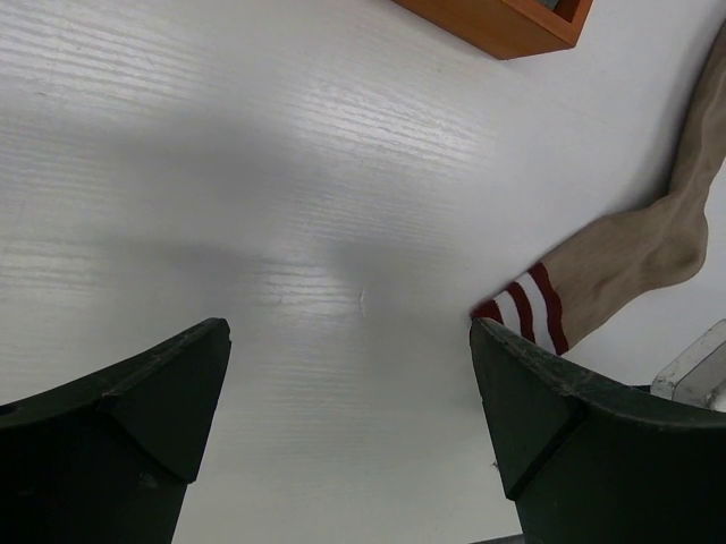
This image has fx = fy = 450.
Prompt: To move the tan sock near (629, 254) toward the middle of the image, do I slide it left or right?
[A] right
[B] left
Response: [B]

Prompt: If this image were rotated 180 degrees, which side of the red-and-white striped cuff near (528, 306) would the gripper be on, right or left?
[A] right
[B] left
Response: [A]

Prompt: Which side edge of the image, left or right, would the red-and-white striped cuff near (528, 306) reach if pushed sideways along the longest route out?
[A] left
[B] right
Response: [A]

